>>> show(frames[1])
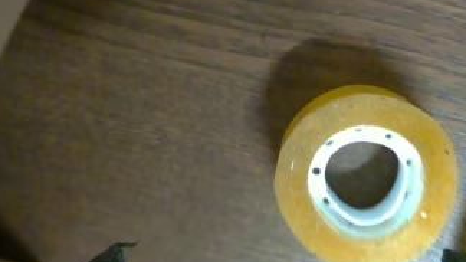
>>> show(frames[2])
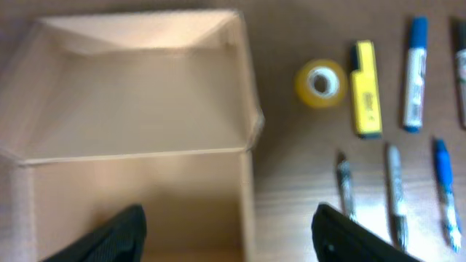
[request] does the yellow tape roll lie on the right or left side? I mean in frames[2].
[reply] right
